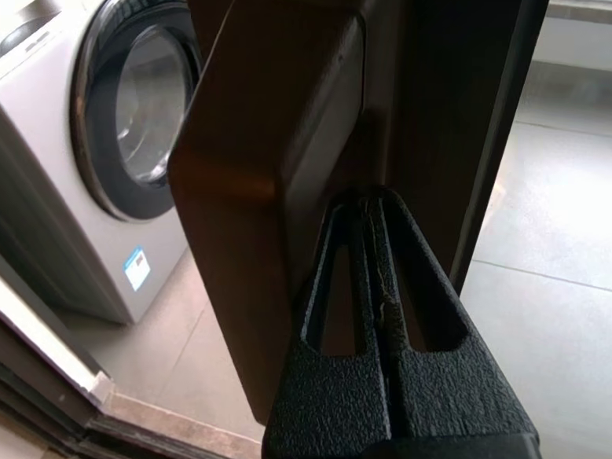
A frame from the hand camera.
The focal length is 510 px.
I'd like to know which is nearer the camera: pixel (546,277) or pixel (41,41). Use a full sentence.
Of pixel (546,277) and pixel (41,41), the shallower in depth is pixel (41,41).
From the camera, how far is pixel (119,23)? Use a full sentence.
The picture puts pixel (119,23) at a depth of 86.2cm.
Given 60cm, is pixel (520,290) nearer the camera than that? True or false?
False.
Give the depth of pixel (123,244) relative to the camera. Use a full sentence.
Pixel (123,244) lies at roughly 105.4cm from the camera.
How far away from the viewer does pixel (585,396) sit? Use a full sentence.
Relative to the camera, pixel (585,396) sits at a depth of 103.7cm.
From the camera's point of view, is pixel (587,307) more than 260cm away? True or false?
False.
